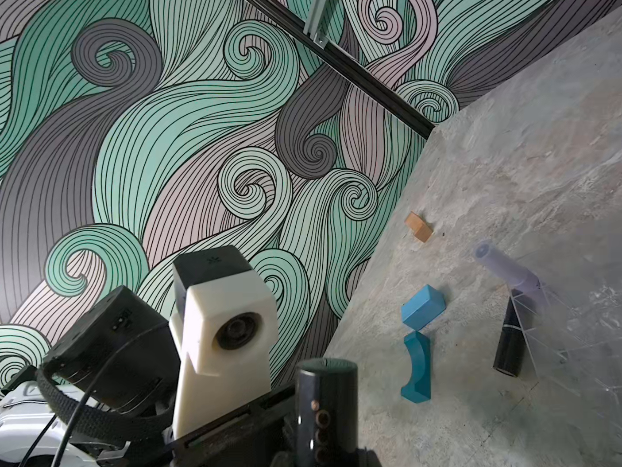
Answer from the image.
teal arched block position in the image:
x=419, y=366
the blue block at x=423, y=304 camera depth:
36.2cm
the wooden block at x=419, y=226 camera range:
47.2cm
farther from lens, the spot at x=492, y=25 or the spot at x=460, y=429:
The spot at x=492, y=25
